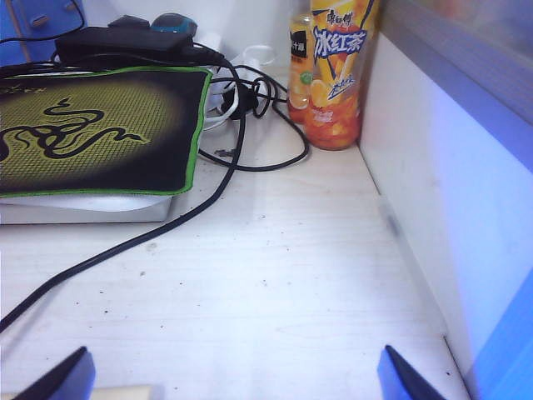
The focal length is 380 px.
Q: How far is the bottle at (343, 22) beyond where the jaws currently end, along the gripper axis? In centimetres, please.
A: 33 centimetres.
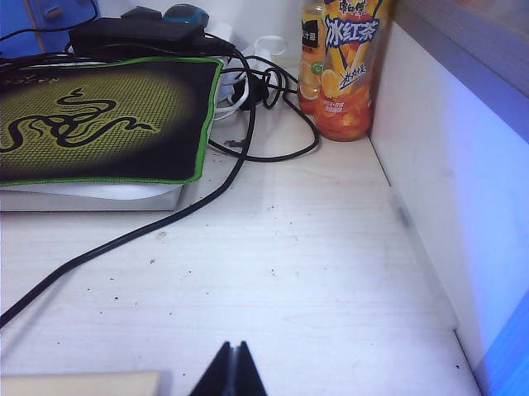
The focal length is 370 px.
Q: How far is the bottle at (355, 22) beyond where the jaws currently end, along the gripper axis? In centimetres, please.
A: 33 centimetres.
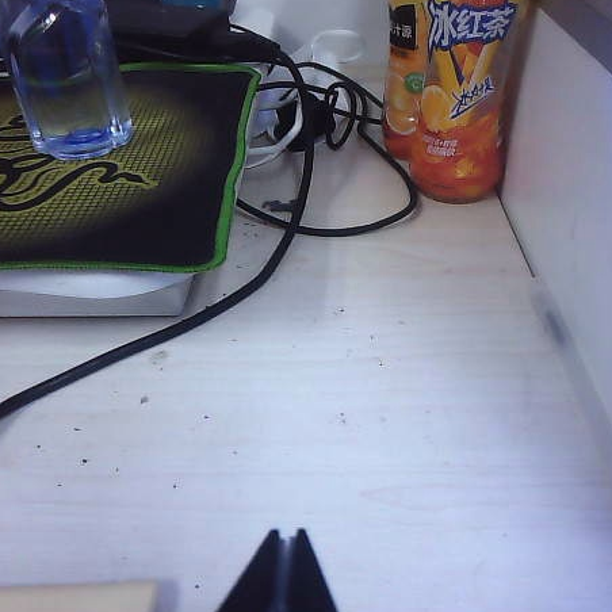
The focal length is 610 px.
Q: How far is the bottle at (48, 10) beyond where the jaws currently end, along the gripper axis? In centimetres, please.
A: 27 centimetres.
